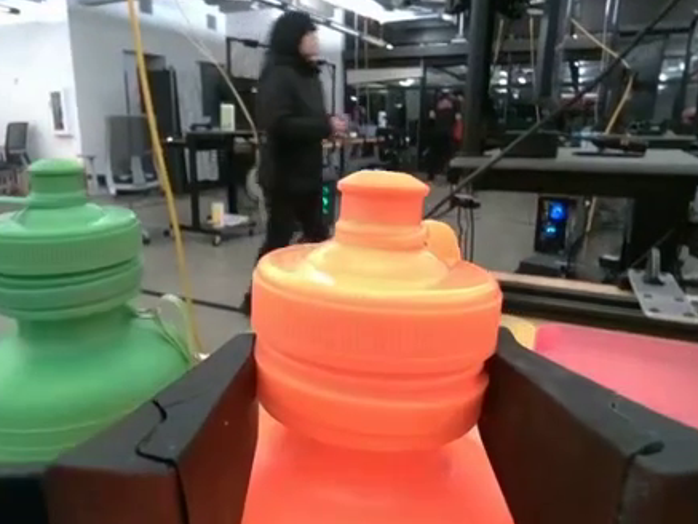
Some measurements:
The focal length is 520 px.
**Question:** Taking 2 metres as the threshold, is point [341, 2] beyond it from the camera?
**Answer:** yes

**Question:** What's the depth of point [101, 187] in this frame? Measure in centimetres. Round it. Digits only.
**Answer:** 439

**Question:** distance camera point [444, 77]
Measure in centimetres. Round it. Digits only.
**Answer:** 568

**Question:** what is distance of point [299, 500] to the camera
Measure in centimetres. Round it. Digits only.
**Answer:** 9

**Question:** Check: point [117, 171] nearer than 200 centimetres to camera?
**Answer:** no

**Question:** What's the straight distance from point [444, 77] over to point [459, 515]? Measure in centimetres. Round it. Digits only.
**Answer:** 604

